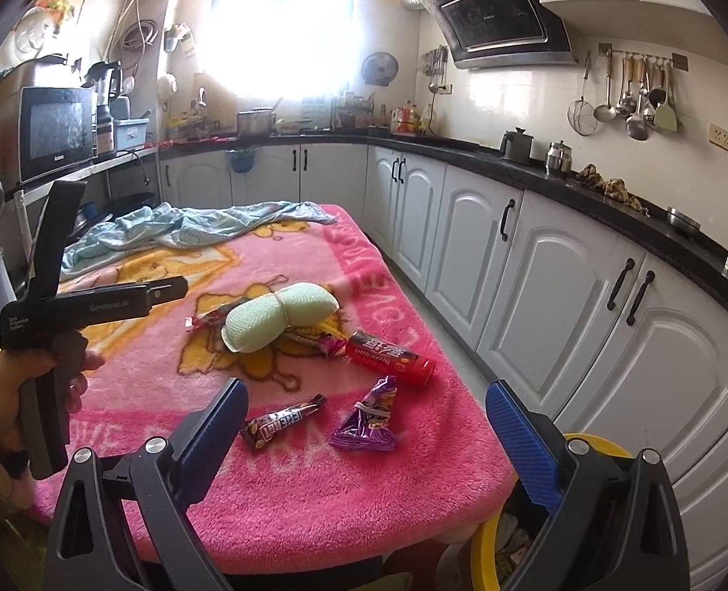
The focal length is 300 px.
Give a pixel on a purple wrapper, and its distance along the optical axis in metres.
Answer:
(370,419), 0.238 metres

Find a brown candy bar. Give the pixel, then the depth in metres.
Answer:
[284, 417], 0.232 metres

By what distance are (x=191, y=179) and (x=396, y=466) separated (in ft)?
5.79

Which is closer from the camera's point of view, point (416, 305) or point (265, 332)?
point (265, 332)

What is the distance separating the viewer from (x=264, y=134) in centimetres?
151.1

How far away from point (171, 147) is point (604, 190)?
204.0cm

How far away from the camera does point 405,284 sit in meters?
1.57

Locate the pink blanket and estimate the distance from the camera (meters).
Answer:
(292, 488), 0.187 meters

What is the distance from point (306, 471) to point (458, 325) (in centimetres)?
100.1

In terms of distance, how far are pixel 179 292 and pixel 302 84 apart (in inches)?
87.15

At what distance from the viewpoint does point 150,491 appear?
1.81 inches

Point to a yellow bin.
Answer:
[482,561]

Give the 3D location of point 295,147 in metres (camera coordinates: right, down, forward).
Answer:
(-0.398, -0.858, 1.549)

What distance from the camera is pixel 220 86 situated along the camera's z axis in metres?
1.52

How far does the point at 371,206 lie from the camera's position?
5.840ft

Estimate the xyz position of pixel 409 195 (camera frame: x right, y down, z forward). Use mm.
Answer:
(212, -471, 1343)

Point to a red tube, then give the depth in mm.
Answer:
[392, 358], 285 mm

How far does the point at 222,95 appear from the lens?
1.56 m

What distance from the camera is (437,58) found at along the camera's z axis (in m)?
1.64

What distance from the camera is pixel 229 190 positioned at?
5.010 feet

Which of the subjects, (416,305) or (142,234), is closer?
(142,234)
